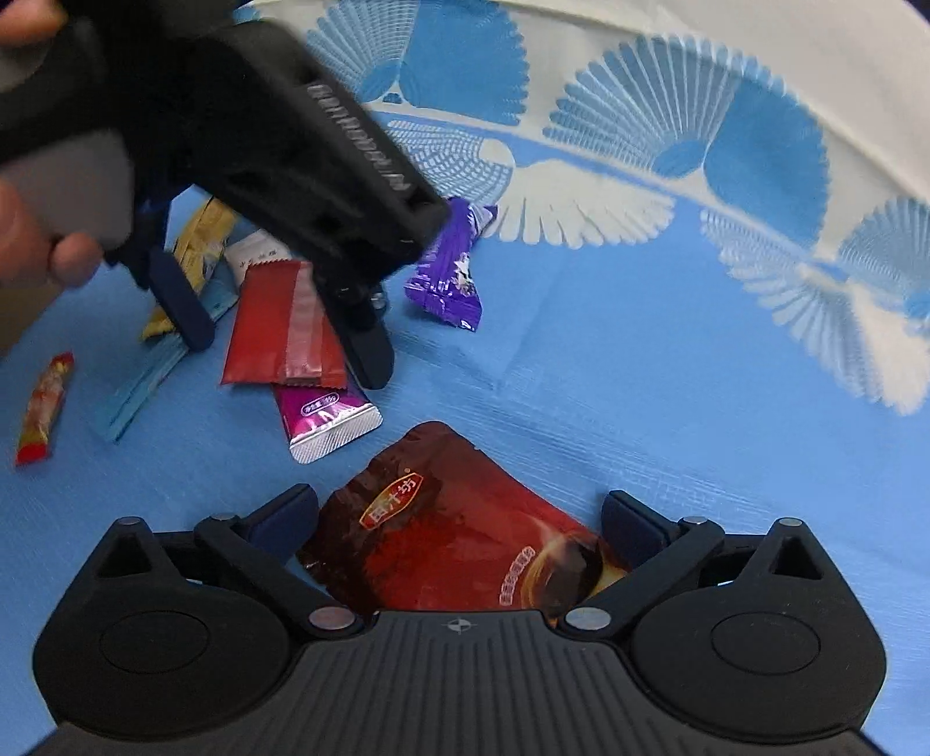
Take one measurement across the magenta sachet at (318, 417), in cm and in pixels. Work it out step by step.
Real span ~ 3.7 cm
Opposite edges: (283, 427), (372, 403)
Apparent span = sqrt((372 - 283)**2 + (427 - 403)**2) = 92 px
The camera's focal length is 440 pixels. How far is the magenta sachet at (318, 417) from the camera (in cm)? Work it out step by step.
Distance = focal length * real span / apparent span = 440 * 3.7 / 92 = 17.7 cm
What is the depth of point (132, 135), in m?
0.078
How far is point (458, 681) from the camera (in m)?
0.045
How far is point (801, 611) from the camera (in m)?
0.046
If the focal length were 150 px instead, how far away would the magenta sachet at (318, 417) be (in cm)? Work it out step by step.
Distance = focal length * real span / apparent span = 150 * 3.7 / 92 = 6.0 cm
